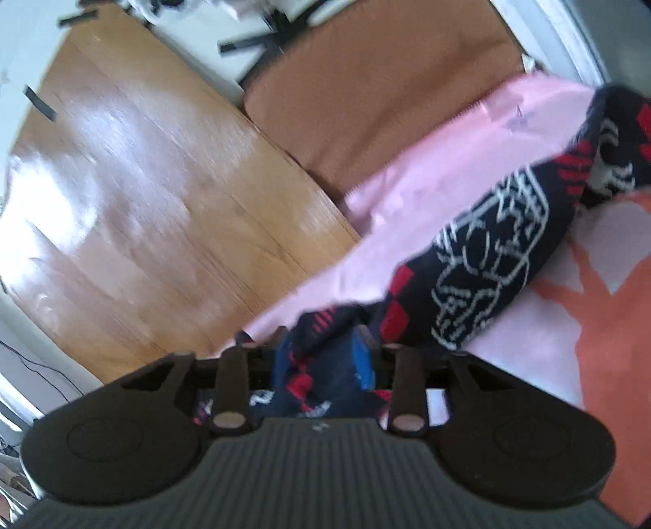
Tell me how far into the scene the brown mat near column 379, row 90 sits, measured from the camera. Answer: about 23.1 cm
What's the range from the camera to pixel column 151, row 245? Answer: about 34.1 cm
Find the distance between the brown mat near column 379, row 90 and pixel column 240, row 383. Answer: about 25.8 cm
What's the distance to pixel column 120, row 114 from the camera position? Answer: about 24.8 cm
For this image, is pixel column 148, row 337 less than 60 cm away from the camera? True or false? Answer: true
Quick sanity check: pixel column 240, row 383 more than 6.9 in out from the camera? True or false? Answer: false
